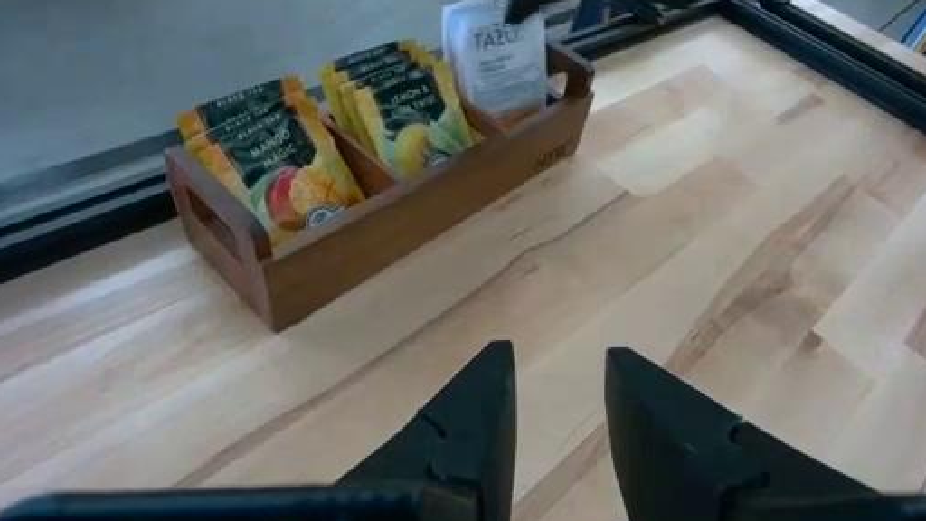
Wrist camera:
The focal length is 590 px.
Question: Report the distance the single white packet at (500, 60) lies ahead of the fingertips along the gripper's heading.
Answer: 27.3 centimetres.

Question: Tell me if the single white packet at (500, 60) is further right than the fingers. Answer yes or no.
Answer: No.

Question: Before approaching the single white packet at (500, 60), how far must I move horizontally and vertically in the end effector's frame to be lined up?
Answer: Left 2.0 centimetres and up 5.3 centimetres.

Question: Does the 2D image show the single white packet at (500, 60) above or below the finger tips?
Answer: Above.

